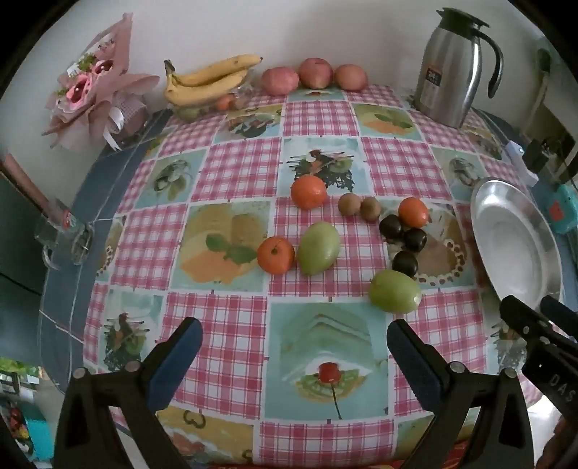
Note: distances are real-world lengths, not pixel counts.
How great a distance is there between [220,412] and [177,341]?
0.478ft

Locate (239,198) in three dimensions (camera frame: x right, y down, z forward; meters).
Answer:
(-0.068, -0.071, 0.271)

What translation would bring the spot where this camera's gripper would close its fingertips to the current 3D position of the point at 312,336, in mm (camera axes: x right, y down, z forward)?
(19, 41, 65)

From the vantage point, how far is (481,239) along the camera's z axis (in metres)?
0.213

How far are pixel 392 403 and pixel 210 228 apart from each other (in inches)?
10.87

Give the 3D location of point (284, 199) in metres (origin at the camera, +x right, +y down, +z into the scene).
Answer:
(-0.010, -0.066, 0.264)

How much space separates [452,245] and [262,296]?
22.9 centimetres

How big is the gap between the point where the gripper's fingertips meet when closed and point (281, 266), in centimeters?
8.0

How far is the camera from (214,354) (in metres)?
0.193

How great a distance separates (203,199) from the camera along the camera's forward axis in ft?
0.905

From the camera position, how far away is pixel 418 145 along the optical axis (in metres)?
0.288

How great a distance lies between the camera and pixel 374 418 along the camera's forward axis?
5.94 inches

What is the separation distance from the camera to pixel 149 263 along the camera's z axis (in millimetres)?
245

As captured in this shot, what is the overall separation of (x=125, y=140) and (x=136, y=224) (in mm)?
340

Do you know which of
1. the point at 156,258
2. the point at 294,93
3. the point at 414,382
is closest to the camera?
the point at 414,382

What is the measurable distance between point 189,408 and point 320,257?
204 mm

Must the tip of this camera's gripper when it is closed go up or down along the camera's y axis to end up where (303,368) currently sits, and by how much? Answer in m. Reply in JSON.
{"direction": "down", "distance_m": 0.069}

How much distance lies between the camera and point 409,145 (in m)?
0.290

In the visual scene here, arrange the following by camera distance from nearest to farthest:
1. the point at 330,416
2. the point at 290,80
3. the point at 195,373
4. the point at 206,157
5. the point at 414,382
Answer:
the point at 414,382
the point at 330,416
the point at 195,373
the point at 206,157
the point at 290,80

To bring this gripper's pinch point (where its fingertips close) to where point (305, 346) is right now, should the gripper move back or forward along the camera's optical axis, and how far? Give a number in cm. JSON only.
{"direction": "forward", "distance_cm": 6.1}

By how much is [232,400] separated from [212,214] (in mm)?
216

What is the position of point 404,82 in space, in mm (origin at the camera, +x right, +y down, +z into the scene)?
(277, -426, 372)

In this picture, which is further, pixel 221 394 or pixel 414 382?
pixel 221 394

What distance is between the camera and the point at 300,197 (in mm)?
230

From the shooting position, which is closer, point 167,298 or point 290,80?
point 167,298

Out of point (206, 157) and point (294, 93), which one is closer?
point (206, 157)

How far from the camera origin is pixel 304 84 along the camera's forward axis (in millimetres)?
383
